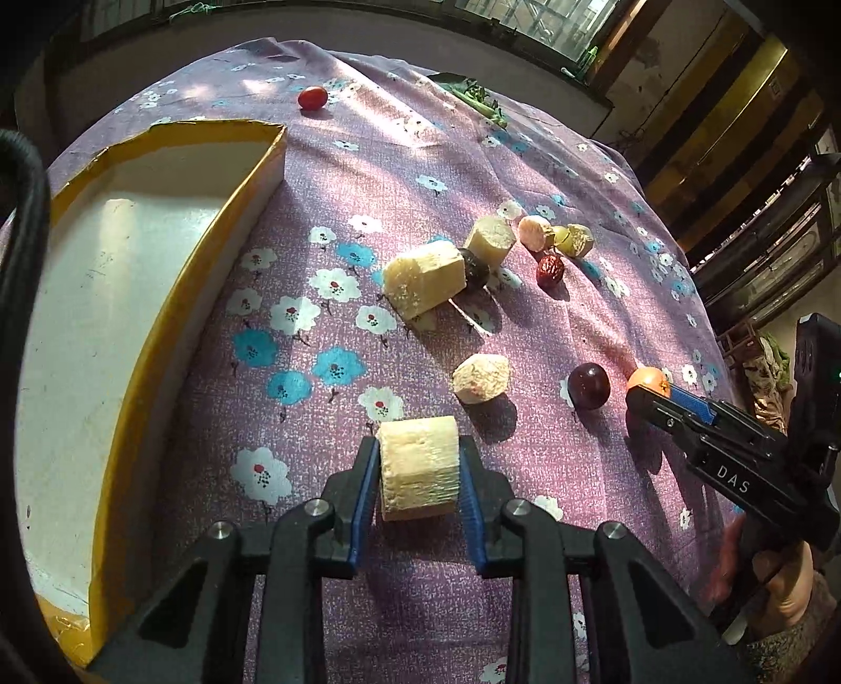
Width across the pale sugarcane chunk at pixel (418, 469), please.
About 26 mm

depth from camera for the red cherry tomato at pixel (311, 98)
About 239 mm

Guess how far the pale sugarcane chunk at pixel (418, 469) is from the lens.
About 101 mm

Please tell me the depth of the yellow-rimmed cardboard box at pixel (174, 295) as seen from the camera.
About 88 mm

